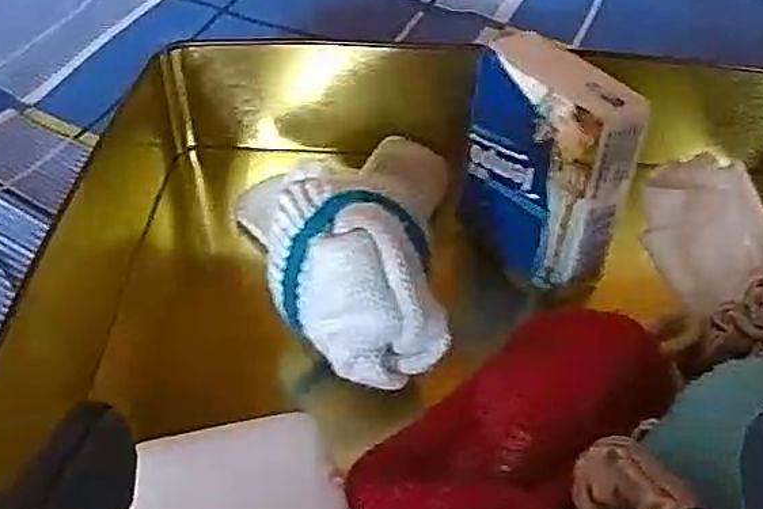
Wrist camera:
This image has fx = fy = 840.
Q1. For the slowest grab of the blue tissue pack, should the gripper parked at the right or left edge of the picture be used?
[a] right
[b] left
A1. b

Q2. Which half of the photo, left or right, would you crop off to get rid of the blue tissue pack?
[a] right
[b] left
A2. a

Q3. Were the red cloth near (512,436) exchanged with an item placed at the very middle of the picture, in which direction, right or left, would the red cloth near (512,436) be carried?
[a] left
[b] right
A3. a

